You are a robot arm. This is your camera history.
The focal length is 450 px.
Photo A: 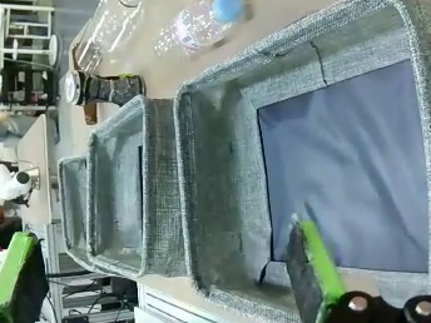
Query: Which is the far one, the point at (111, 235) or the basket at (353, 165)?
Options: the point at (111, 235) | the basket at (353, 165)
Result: the point at (111, 235)
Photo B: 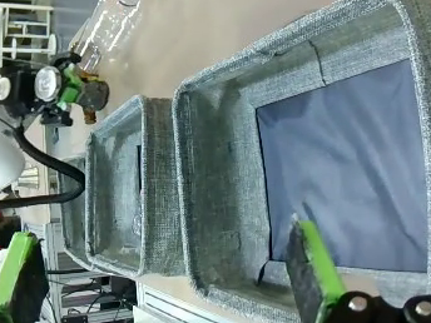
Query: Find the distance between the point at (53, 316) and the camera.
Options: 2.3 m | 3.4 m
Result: 2.3 m
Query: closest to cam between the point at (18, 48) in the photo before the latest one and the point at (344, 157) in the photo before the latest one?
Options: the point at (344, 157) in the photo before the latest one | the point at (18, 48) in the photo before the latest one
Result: the point at (344, 157) in the photo before the latest one
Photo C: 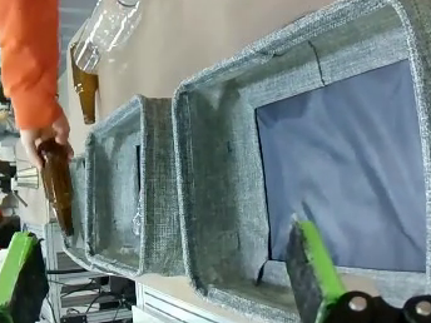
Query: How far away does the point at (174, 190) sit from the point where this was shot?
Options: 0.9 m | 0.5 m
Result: 0.5 m
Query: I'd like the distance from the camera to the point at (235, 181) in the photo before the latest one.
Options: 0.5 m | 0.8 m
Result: 0.5 m
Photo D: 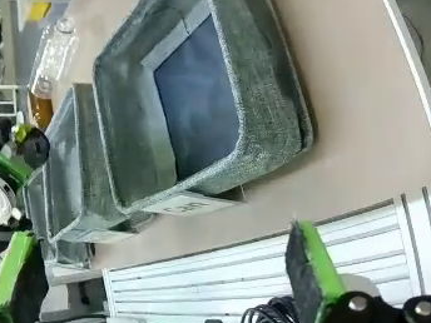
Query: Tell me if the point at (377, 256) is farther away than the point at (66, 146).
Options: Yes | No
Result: No
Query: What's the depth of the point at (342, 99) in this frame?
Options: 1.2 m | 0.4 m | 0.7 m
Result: 0.4 m
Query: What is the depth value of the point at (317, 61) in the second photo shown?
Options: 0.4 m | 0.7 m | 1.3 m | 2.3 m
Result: 0.4 m
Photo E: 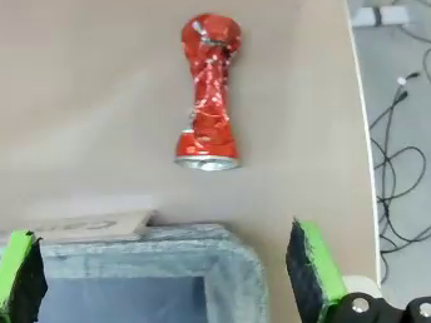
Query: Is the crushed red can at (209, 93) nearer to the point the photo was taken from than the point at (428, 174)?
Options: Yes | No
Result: Yes
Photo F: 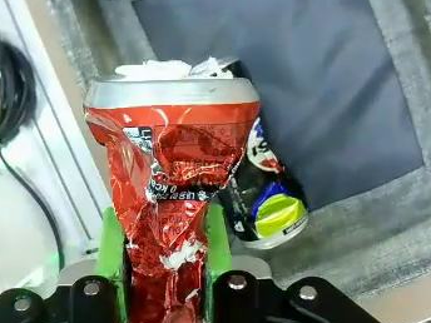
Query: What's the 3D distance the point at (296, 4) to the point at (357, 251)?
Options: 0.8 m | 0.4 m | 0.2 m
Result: 0.2 m
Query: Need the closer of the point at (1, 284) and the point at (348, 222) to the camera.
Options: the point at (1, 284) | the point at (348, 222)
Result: the point at (348, 222)
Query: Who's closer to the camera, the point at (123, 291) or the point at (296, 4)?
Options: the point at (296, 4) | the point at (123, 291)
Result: the point at (123, 291)
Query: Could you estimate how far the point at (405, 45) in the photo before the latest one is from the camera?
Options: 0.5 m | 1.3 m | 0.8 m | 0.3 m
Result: 1.3 m
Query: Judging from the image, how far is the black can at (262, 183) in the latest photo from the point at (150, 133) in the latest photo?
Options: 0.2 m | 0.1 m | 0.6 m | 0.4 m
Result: 0.2 m
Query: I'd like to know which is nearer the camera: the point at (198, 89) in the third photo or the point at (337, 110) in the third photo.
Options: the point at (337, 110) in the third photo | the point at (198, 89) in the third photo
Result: the point at (337, 110) in the third photo
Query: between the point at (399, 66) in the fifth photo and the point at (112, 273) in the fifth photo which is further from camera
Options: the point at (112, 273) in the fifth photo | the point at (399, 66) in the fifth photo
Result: the point at (399, 66) in the fifth photo
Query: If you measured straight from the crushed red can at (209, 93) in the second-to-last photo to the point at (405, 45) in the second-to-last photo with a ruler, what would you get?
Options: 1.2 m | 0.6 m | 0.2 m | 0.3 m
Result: 1.2 m
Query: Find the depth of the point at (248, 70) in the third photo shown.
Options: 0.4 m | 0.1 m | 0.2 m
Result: 0.4 m
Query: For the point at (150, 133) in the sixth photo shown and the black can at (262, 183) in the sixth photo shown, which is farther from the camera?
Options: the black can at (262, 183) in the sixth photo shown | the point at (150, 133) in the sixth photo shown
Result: the black can at (262, 183) in the sixth photo shown
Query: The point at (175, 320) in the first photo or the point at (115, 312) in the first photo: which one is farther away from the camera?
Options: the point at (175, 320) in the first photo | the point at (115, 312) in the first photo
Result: the point at (115, 312) in the first photo
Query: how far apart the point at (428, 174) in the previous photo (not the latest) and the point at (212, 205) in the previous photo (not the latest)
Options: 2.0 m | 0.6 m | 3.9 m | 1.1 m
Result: 1.1 m
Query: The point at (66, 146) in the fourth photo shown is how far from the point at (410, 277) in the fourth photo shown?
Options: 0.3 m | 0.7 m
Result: 0.7 m
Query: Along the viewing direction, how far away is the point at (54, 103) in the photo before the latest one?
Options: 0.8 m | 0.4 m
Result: 0.4 m
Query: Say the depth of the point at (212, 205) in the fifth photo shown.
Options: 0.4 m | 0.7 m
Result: 0.4 m
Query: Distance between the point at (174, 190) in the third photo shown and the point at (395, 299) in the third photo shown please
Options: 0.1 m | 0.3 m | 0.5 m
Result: 0.3 m
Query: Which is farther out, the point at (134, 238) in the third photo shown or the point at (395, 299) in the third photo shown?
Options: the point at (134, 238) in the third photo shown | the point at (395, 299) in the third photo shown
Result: the point at (134, 238) in the third photo shown
